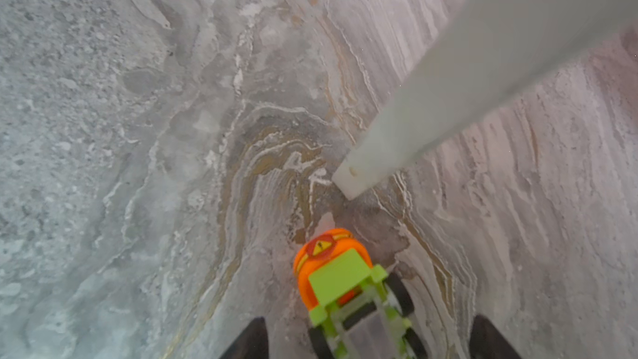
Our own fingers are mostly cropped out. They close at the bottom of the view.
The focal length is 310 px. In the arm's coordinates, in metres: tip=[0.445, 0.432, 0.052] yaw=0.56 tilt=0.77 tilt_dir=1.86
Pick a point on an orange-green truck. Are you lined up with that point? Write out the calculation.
Orange-green truck: at (356, 320)
Where the gripper would land if it went straight down: (367, 336)
Offset right in the image ≈ -0.004 m
Offset up in the image ≈ 0.005 m
Image right, in the arm's axes = (cos(yaw), sin(yaw)) = (cos(0.56), sin(0.56)) = (0.847, 0.531)
Image up, in the arm's axes = (-sin(yaw), cos(yaw)) = (-0.531, 0.847)
Move = offset right × image right + offset up × image up = -0.004 × (0.847, 0.531) + 0.005 × (-0.531, 0.847) = (-0.006, 0.002) m
Goal = tip + move = (0.445, 0.432) + (-0.006, 0.002) = (0.439, 0.434) m
Distance to move = √((-0.006)² + 0.002²) = 0.006 m
Lined up (within 0.02 m)? 0.006 < 0.02, so yes
